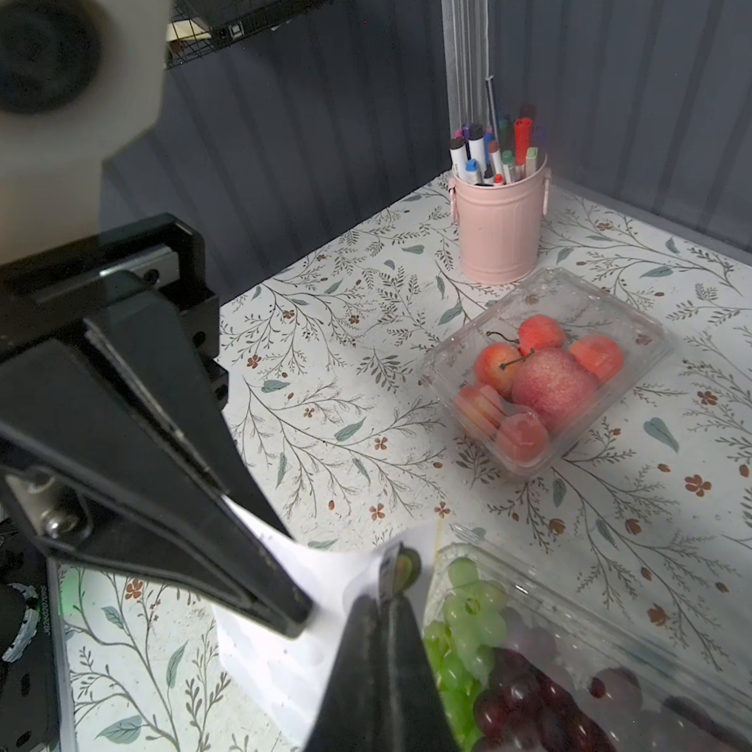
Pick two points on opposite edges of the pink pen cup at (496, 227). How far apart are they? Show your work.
True span ≈ 8.7 cm
Edges: (459, 231), (541, 223)
Span in pixels = sqrt((541 - 459)^2 + (231 - 223)^2) = 82 px
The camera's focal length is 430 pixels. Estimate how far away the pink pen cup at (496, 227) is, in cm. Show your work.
Depth = focal length * true span / span in pixels = 430 * 8.7 / 82 = 45.6 cm
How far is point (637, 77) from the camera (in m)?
0.496
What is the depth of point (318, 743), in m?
0.061
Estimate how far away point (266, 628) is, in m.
0.100
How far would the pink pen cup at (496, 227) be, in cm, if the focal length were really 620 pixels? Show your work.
Depth = focal length * true span / span in pixels = 620 * 8.7 / 82 = 65.8 cm
